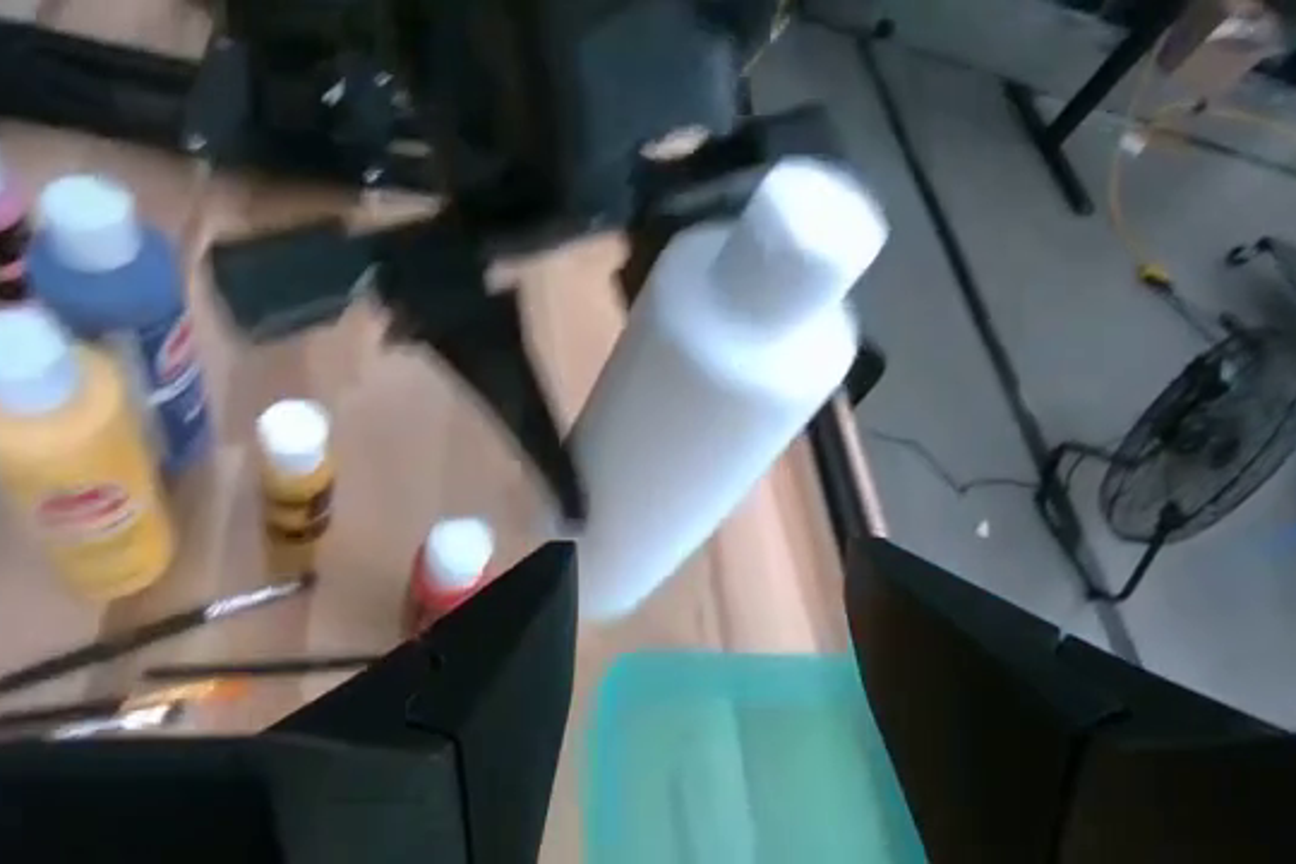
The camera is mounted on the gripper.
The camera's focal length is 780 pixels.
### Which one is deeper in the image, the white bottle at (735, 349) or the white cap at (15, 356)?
The white cap

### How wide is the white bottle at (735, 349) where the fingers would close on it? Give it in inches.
About 2 in

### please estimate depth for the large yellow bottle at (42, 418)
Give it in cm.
About 25 cm

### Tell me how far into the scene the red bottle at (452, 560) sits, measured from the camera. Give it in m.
About 0.32 m

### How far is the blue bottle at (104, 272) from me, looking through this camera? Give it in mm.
About 290 mm

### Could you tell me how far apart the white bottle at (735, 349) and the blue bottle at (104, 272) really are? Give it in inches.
About 10 in

